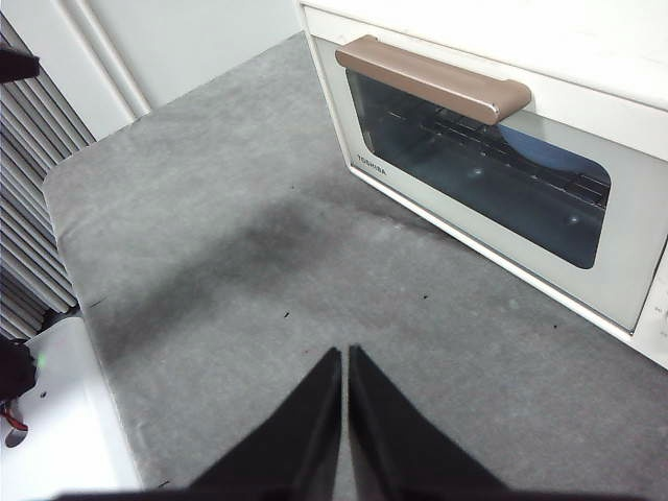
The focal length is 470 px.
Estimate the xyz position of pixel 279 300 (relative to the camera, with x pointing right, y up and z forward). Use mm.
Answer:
(-58, -47, 434)

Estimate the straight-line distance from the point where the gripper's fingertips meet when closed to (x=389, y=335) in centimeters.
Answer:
26.4

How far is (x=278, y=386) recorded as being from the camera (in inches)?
14.81

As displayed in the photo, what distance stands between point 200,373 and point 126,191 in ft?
1.051

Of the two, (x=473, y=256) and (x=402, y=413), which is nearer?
(x=402, y=413)

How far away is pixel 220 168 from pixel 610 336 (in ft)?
1.514

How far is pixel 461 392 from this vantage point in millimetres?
338

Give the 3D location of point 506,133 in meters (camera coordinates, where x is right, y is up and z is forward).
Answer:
(0.101, 0.071, 0.290)

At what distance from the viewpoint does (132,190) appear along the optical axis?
0.611 meters

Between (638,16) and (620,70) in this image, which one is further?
(638,16)

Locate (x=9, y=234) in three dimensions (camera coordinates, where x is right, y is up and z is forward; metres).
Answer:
(-0.887, 0.039, 1.260)

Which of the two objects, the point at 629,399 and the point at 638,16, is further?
the point at 629,399

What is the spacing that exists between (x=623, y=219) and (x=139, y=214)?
0.511 metres

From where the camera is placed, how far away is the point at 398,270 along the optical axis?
1.385 feet

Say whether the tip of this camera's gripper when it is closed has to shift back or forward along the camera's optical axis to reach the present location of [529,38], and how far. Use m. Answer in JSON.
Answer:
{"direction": "forward", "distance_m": 0.122}

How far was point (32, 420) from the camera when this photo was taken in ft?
1.345

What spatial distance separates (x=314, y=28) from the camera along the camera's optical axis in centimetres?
38.5

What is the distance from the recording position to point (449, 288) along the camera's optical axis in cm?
39.8

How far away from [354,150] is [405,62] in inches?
7.03

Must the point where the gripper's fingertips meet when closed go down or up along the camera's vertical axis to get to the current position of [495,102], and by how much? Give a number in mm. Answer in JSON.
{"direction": "up", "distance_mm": 106}

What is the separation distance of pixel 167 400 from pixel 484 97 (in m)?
0.334

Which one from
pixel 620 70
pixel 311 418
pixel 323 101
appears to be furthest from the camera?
pixel 323 101

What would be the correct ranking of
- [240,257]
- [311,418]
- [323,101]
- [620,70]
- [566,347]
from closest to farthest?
[311,418]
[620,70]
[566,347]
[240,257]
[323,101]

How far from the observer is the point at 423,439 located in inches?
3.07

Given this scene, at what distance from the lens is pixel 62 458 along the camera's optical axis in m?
0.379

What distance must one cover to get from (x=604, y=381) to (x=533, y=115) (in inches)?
7.39

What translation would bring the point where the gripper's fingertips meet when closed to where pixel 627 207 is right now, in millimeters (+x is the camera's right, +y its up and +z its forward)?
(146, 51, 120)
